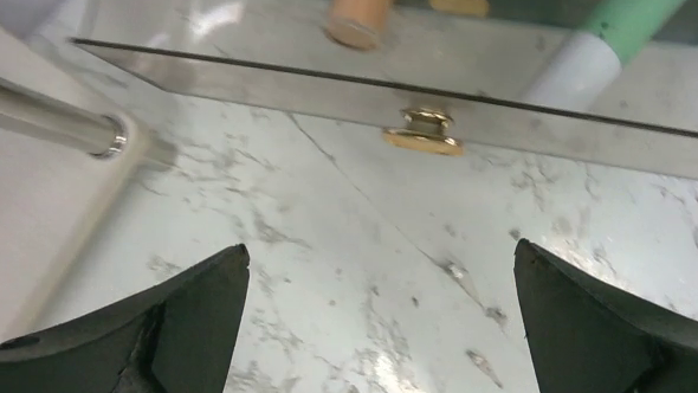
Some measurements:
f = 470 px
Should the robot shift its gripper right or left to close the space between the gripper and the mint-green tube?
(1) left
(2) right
2
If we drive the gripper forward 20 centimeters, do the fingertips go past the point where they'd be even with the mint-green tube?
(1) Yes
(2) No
1
